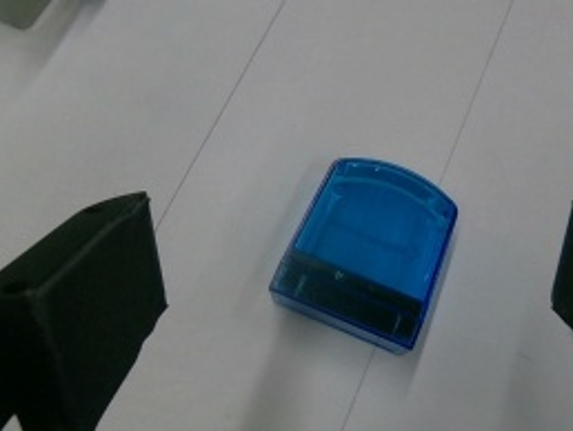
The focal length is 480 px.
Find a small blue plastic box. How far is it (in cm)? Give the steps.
Position in the image: (367, 249)
Opposite edges: (306, 219), (438, 278)
Span in the image = sqrt((438 - 306)^2 + (278 - 219)^2) = 145 px
Actual span ≈ 4.9 cm
Depth = focal length * actual span / span in the image = 480 * 4.9 / 145 = 16.2 cm
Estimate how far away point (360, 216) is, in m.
0.17
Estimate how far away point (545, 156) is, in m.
0.19
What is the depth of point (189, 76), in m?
0.20
